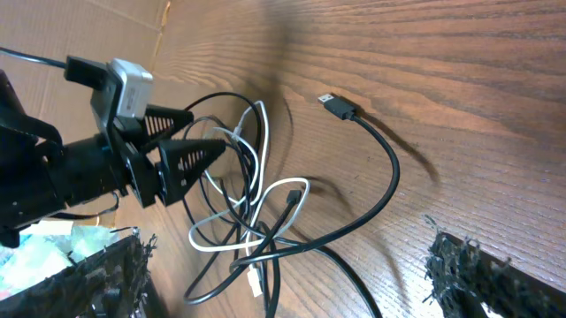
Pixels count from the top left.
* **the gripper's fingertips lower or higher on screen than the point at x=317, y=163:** lower
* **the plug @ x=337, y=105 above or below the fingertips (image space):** above
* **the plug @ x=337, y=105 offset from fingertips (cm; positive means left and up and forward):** (-4.9, 0.8, 17.8)
